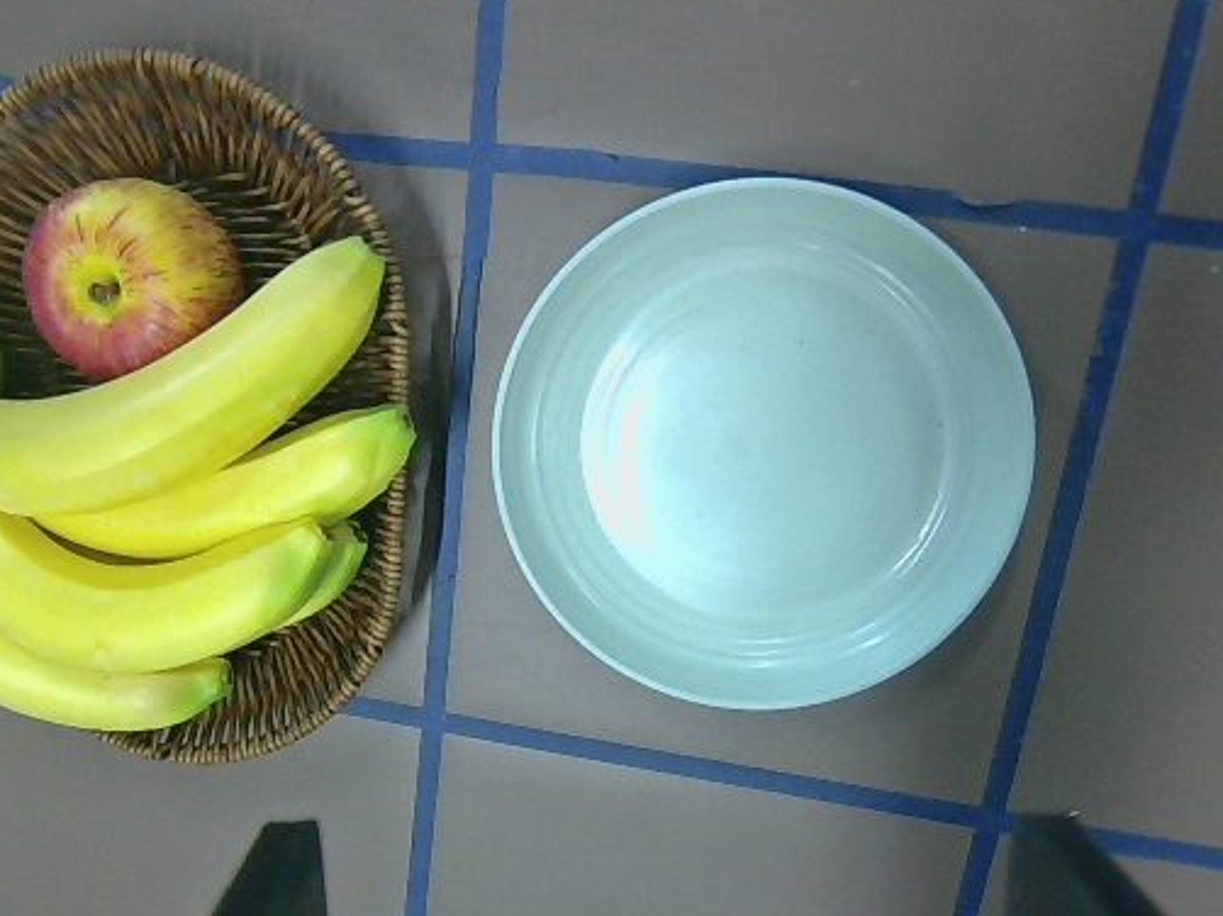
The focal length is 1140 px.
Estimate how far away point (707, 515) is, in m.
0.44
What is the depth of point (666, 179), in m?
0.42
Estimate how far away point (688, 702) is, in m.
0.48
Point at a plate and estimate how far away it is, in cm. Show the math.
Location: (766, 415)
Edges: (493, 443), (1034, 443)
Apparent size = 1034 − 493 = 541 px
Actual size ≈ 19.6 cm
Distance = focal length × actual size ÷ apparent size = 1140 × 19.6 ÷ 541 = 41.3 cm
